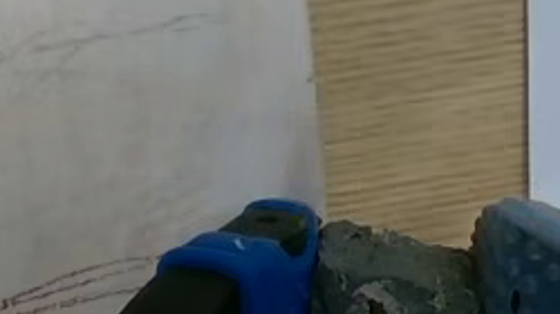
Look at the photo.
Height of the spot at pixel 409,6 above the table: 0.0 centimetres.
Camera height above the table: 11.7 centimetres.
